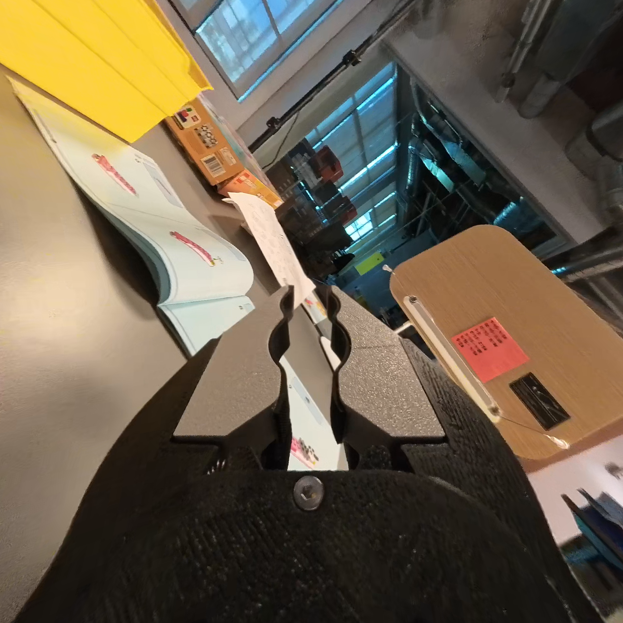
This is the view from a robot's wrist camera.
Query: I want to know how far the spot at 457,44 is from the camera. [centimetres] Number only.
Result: 261.6
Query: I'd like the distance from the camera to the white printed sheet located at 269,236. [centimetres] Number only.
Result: 39.8
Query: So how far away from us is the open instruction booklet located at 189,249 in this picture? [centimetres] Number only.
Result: 20.0
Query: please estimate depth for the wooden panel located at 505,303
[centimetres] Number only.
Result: 42.0
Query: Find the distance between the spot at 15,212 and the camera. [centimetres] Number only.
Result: 13.1
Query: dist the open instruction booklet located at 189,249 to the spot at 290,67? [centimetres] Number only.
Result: 385.9
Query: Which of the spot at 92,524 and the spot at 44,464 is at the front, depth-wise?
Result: spot at 92,524
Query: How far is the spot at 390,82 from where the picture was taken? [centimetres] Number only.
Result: 392.9
